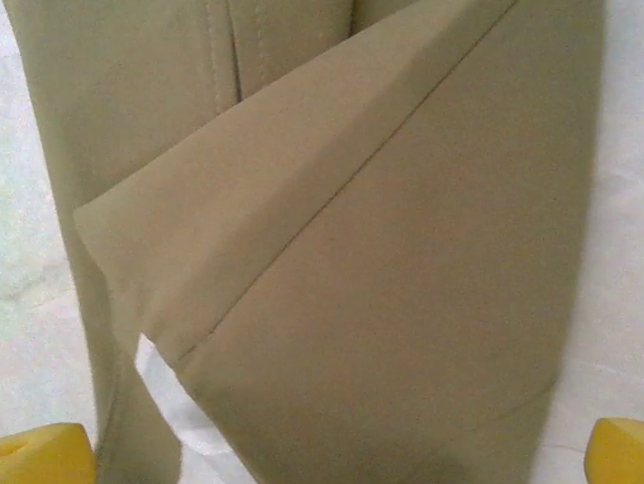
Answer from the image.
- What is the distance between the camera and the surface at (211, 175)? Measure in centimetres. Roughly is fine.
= 15
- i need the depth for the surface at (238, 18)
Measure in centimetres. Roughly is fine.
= 16
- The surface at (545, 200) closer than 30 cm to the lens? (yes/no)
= yes
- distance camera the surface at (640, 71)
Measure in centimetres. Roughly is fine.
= 15
